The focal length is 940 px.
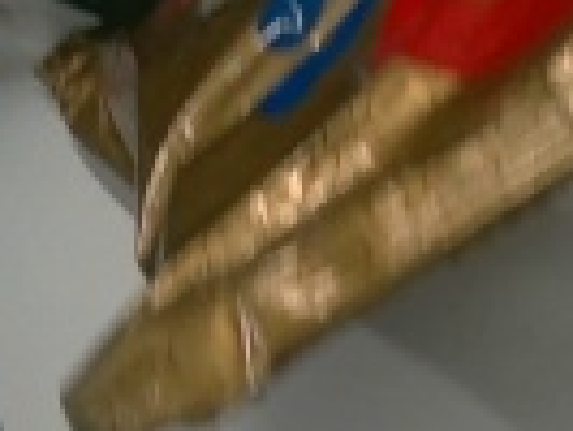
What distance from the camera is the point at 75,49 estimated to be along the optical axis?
0.243 meters

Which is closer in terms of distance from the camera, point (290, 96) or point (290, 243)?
point (290, 243)

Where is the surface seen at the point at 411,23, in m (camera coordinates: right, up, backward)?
(0.014, 0.021, -0.108)

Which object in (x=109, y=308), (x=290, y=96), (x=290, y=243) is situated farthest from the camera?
(x=109, y=308)

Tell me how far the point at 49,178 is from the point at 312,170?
147 mm

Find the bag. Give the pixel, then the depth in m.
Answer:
(463, 53), 0.100 m

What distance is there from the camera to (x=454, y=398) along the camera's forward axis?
0.160 metres

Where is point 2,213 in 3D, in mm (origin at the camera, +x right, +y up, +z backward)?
(-69, 0, -237)

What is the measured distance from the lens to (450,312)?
6.66 inches

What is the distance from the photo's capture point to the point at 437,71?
3.96 inches

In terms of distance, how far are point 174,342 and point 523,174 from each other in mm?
39

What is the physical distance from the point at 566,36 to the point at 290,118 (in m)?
0.036

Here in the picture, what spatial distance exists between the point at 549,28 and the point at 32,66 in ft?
0.645

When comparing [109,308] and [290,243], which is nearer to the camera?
[290,243]

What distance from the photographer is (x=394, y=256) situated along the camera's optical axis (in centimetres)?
9.0

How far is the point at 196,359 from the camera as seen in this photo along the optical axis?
96 millimetres

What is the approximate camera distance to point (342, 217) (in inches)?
3.72

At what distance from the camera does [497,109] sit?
0.301 feet
